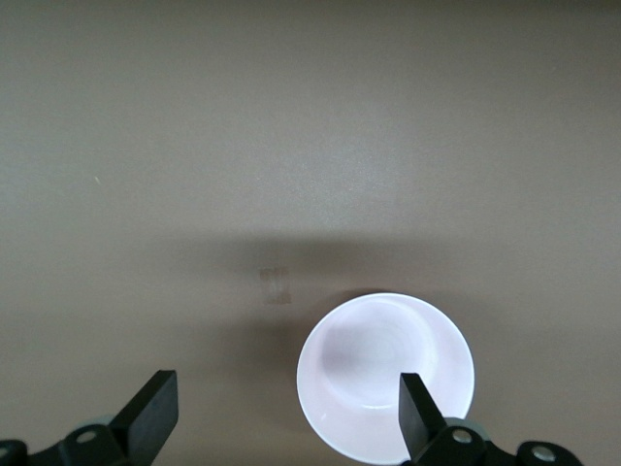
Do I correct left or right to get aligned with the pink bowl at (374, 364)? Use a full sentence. Relative to the gripper, the pink bowl at (374, 364) is on the right.
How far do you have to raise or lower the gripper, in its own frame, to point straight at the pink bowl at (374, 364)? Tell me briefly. Move 2.0 inches down.
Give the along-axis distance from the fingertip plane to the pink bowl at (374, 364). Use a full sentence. The remaining forward travel before the fingers are even with the pink bowl at (374, 364) is 5.0 inches.
